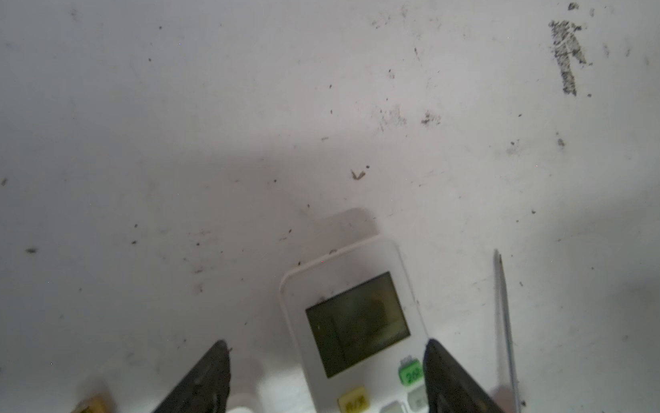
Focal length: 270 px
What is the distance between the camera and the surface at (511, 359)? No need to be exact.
14cm
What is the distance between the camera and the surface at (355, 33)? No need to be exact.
14cm
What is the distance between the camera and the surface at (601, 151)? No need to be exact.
16cm
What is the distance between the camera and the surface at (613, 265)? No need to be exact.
16cm
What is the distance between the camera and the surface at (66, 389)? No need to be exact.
10cm
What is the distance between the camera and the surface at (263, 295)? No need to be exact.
12cm
